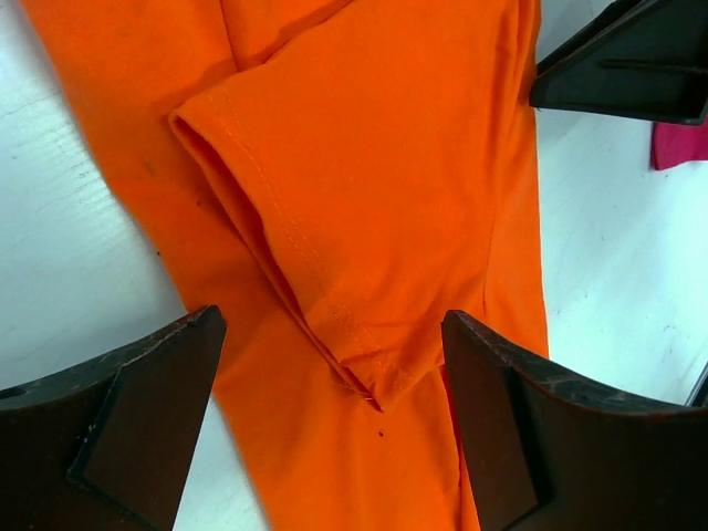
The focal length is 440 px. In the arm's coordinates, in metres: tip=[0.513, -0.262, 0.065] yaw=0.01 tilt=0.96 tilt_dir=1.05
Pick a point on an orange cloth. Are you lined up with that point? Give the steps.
Orange cloth: pixel (323, 160)
Going straight down, the gripper lands at: (287, 305)
Offset right in the image ≈ 0.014 m
Offset up in the image ≈ 0.057 m
Image right, in the arm's axes = (cos(yaw), sin(yaw)) = (cos(0.01), sin(0.01)) = (1.000, 0.010)
Image up, in the arm's axes = (-sin(yaw), cos(yaw)) = (-0.010, 1.000)
Move = offset right * image right + offset up * image up = 0.014 * (1.000, 0.010) + 0.057 * (-0.010, 1.000) = (0.013, 0.057) m
Goal = tip + move = (0.513, -0.262) + (0.013, 0.057) = (0.526, -0.205) m
Length of the move = sqrt(0.013^2 + 0.057^2) = 0.058 m
Lined up (within 0.02 m)? 0.058 >= 0.02, so no
